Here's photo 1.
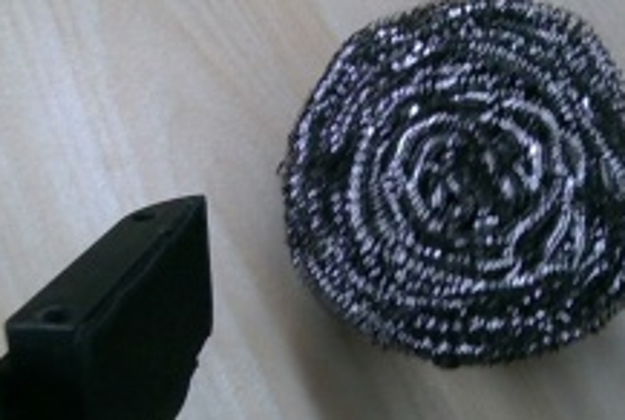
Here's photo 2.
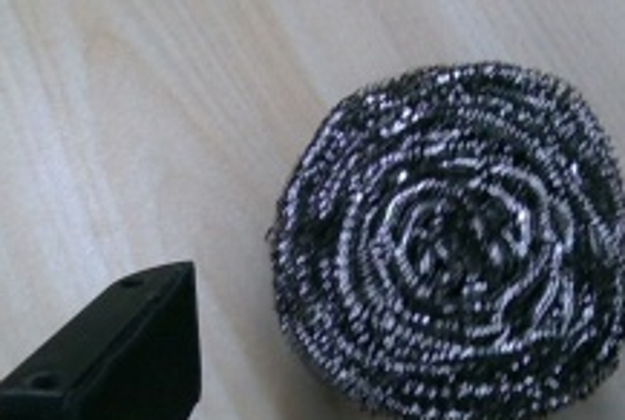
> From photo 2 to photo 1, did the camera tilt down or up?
down
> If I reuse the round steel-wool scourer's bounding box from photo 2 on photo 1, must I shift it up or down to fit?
up
